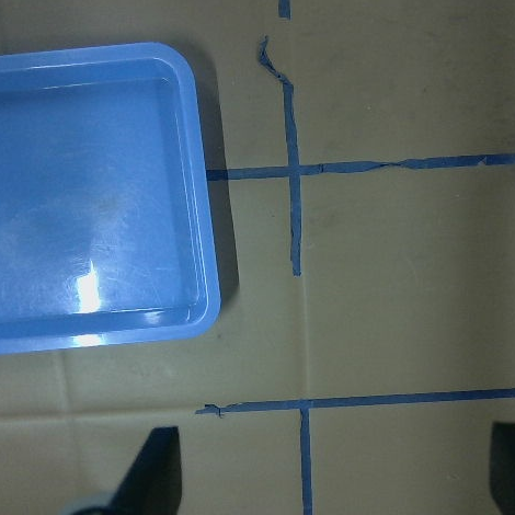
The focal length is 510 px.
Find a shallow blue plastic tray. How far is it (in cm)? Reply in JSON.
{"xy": [77, 227], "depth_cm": 48.9}
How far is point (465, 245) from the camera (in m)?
0.49
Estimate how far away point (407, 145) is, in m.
0.47
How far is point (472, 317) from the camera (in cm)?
50.9
